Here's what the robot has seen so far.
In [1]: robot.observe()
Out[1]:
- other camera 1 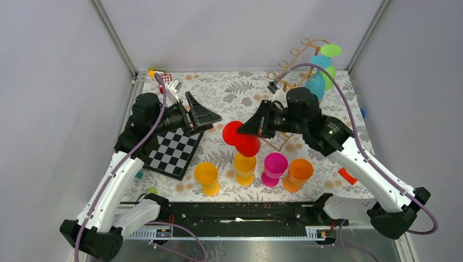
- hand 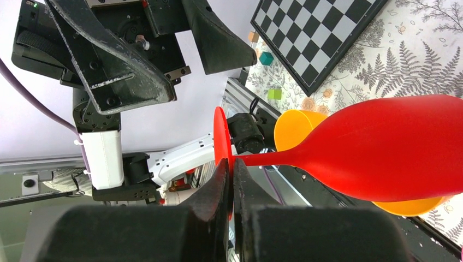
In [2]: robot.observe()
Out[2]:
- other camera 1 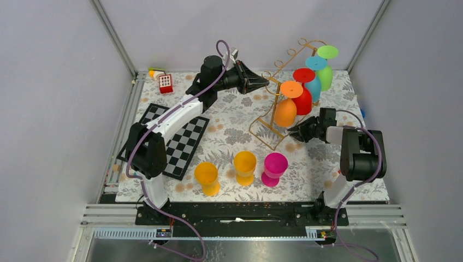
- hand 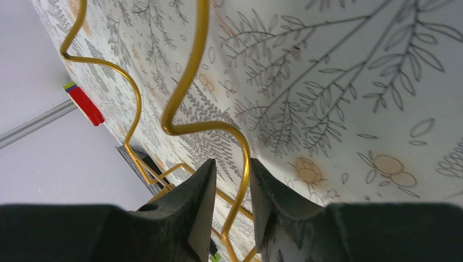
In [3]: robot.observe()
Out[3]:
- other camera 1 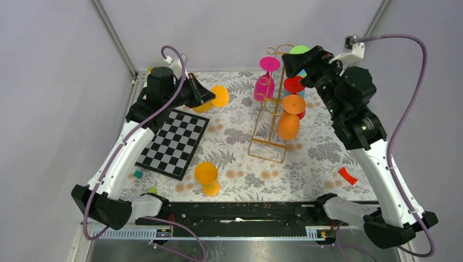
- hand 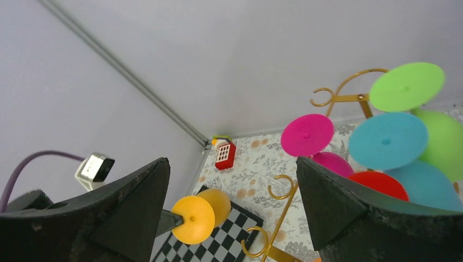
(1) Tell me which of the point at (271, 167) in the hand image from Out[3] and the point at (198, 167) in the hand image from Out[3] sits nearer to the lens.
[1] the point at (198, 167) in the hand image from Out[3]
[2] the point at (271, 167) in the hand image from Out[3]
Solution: [2]
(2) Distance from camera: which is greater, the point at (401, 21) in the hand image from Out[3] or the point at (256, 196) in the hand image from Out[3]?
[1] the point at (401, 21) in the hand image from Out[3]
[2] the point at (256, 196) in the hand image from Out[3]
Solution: [2]
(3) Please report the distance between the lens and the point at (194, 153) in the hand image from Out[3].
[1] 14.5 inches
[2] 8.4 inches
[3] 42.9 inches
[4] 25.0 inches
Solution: [3]
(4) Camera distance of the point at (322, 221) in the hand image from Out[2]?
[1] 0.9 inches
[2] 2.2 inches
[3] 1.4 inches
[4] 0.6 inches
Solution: [3]
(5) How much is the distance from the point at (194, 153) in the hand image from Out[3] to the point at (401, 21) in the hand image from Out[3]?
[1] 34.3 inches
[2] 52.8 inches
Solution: [1]
